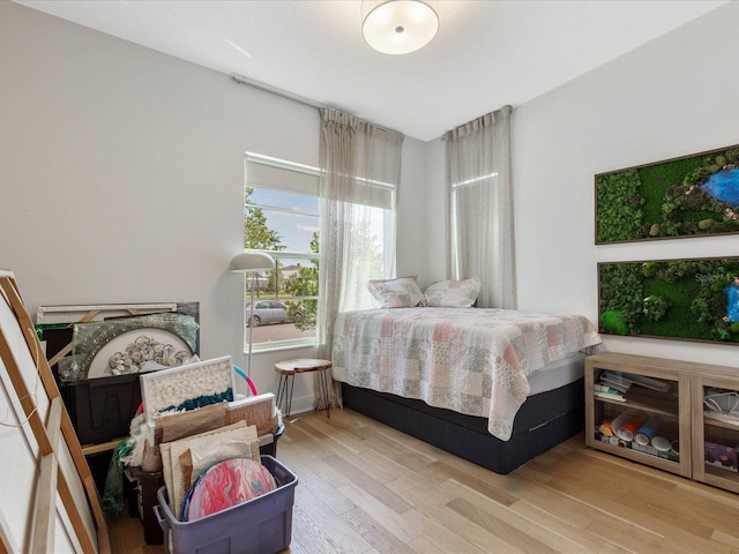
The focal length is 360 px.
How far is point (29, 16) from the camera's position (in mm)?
2127

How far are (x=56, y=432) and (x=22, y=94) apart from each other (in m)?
2.00

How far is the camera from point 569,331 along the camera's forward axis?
2521mm

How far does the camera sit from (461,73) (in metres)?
2.84

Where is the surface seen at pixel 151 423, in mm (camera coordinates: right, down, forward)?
(-931, 625, 1556)

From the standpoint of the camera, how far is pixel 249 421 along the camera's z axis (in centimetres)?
176

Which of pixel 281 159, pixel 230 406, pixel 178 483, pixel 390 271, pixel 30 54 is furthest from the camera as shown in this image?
pixel 390 271

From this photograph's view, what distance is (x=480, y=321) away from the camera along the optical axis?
2.42 m

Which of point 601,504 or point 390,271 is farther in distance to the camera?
point 390,271

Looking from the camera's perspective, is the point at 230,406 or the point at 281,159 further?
the point at 281,159

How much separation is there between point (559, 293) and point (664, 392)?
1.06 meters

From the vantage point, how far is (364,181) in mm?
3604

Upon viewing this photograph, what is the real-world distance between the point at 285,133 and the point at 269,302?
1466mm

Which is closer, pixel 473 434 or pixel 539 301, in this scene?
pixel 473 434

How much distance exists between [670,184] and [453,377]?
1.95 meters

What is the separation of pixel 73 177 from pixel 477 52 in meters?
2.78

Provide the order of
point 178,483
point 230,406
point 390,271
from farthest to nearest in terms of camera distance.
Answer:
point 390,271
point 230,406
point 178,483

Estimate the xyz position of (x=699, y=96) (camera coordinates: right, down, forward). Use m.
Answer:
(2.10, -1.15, 2.32)

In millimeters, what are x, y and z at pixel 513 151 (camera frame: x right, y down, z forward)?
(1349, -1175, 3412)

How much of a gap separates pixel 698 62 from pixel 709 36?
150 mm

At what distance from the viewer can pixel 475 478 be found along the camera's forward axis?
2.03 metres

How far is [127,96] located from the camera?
7.93 feet

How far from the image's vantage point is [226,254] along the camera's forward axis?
280 cm
